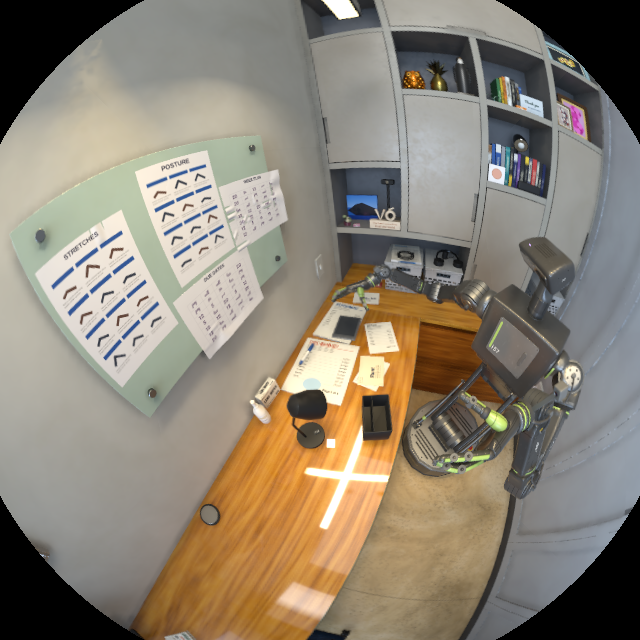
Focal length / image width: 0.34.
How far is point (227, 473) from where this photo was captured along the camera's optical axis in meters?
0.666

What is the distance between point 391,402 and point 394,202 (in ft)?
4.032

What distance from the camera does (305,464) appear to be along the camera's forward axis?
687 millimetres

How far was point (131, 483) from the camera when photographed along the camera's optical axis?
1.041ft

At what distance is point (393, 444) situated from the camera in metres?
0.698

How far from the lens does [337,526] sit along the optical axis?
498 mm

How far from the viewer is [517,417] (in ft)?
0.811

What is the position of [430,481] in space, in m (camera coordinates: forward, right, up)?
(1.071, 0.745, -1.089)

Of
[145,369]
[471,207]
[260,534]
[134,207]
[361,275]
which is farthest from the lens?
[361,275]

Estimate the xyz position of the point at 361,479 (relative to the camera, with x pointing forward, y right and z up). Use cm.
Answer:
(61.9, 14.5, -55.7)

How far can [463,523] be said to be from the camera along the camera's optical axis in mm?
765

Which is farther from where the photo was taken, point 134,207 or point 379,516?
point 379,516

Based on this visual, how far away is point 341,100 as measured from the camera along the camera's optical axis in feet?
2.344

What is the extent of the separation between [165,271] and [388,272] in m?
0.832

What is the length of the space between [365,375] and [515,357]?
624 mm

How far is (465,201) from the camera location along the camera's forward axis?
0.843m

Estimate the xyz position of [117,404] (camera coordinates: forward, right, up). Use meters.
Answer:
(0.325, -0.463, -0.193)

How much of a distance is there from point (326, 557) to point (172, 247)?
0.995 metres

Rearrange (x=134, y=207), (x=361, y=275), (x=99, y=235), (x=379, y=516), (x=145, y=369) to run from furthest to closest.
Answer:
(x=361, y=275) > (x=379, y=516) > (x=145, y=369) > (x=134, y=207) > (x=99, y=235)

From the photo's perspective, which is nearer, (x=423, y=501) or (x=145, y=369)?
(x=145, y=369)

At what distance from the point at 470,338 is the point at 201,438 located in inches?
55.96

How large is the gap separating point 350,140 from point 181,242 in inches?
39.25
